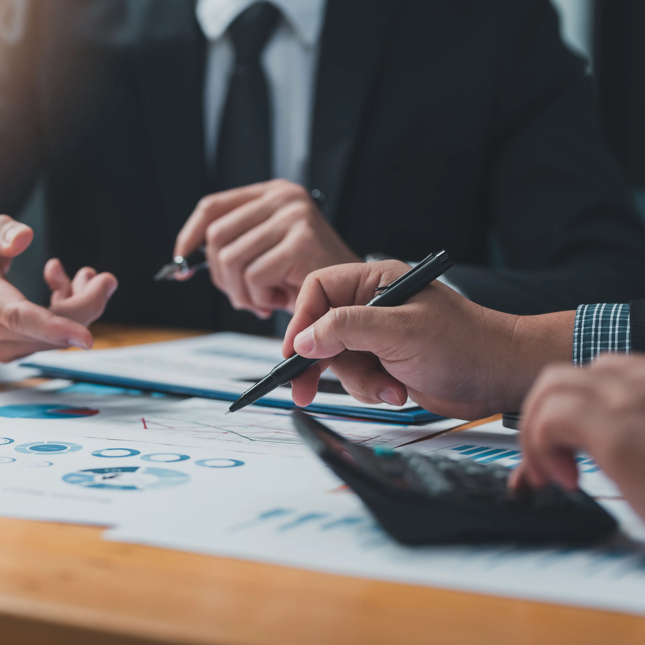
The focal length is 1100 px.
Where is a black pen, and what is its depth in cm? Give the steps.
Position in the image: (380, 299)
Edges: (225, 413), (447, 255)
Apparent span = sqrt((447 - 225)^2 + (413 - 255)^2) = 272 px
Real span: about 14.5 cm
Depth = focal length * real span / apparent span = 1100 * 14.5 / 272 = 58.6 cm
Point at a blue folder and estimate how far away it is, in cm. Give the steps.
Position in the image: (219, 395)
Edges: (25, 366), (443, 418)
Apparent span = sqrt((443 - 25)^2 + (418 - 366)^2) = 421 px
Real span: about 24.5 cm
Depth = focal length * real span / apparent span = 1100 * 24.5 / 421 = 64.0 cm
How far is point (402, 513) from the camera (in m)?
0.416
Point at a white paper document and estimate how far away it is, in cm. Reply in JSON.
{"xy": [99, 456], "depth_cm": 53.2}
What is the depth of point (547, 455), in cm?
43.1
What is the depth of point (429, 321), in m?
0.573
